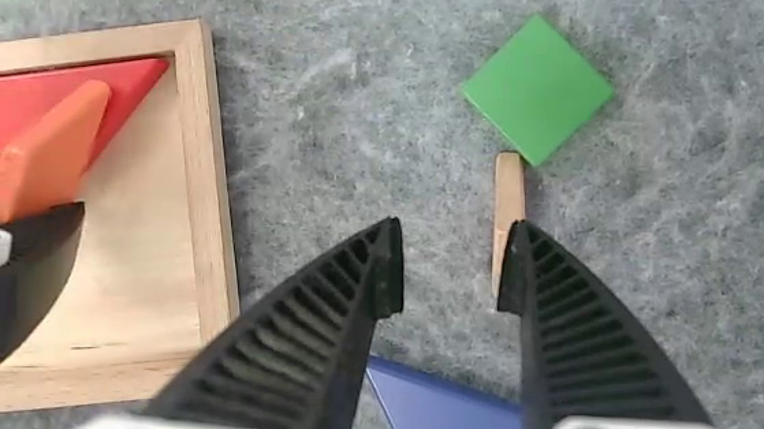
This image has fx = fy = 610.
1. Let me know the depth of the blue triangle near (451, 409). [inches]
Approximately 7.7 in.
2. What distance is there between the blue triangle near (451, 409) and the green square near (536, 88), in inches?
My estimate is 4.2 in.
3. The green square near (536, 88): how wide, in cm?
The green square near (536, 88): about 3.6 cm.
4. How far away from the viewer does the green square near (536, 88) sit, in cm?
The camera is 19.8 cm from the green square near (536, 88).
